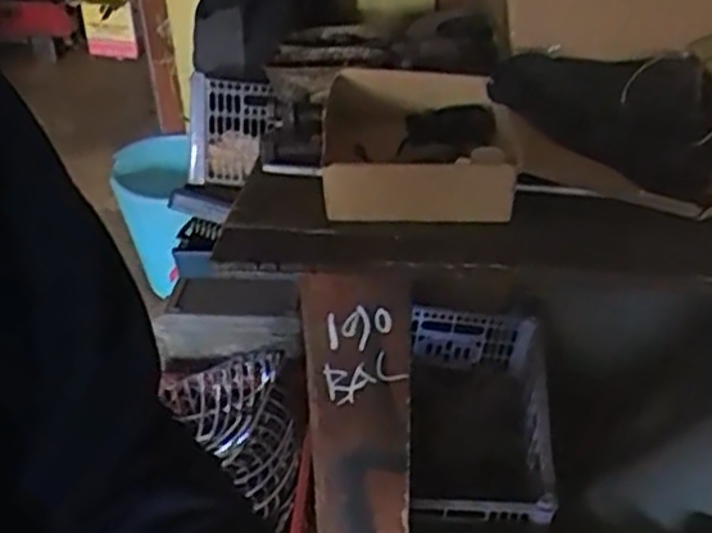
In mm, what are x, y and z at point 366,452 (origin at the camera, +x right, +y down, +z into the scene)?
(13, 235, 1061)

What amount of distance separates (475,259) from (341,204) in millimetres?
161

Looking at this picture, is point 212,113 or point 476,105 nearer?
point 476,105

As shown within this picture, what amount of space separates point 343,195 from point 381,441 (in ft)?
1.044

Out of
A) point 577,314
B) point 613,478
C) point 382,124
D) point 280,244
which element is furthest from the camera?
point 577,314

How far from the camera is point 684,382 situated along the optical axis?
4.508 feet

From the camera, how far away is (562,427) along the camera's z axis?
164.7cm

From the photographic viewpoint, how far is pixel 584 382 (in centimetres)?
155.6

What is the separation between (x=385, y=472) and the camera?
1.075m

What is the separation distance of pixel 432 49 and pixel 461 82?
1.029 feet

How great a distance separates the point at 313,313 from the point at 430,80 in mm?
373

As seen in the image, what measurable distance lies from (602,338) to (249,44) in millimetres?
795

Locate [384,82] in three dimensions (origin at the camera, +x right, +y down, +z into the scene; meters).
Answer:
(0.037, -0.239, 1.095)

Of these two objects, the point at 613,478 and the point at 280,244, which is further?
the point at 613,478

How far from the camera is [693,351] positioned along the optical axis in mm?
1306

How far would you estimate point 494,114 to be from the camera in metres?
1.056

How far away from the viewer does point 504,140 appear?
3.405ft

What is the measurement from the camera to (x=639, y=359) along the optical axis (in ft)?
4.636

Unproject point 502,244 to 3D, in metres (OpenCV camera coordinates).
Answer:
(0.152, -0.023, 0.879)

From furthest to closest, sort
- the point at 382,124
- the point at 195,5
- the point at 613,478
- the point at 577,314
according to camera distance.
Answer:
the point at 195,5 > the point at 577,314 > the point at 613,478 > the point at 382,124

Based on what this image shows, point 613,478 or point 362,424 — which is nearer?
point 362,424

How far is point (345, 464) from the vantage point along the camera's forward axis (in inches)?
43.04

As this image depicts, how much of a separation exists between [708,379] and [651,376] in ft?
0.372
